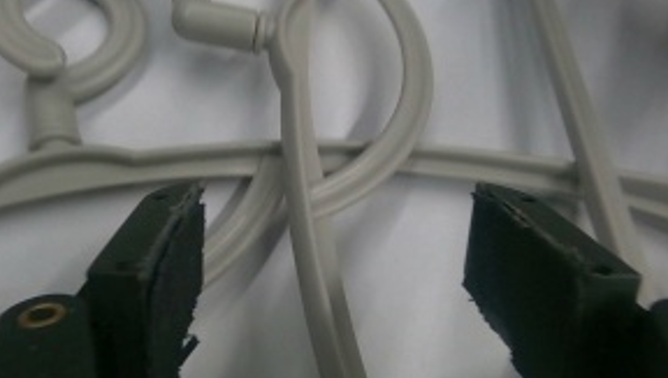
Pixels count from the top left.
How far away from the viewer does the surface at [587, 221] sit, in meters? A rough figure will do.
Approximately 0.17 m
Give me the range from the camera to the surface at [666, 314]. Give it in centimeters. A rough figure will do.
Approximately 7 cm
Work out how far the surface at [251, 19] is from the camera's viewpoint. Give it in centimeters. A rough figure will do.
Approximately 15 cm
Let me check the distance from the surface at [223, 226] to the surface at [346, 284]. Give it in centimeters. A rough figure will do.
Approximately 4 cm
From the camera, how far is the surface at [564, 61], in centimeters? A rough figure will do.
Approximately 21 cm
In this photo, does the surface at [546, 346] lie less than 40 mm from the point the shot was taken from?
No
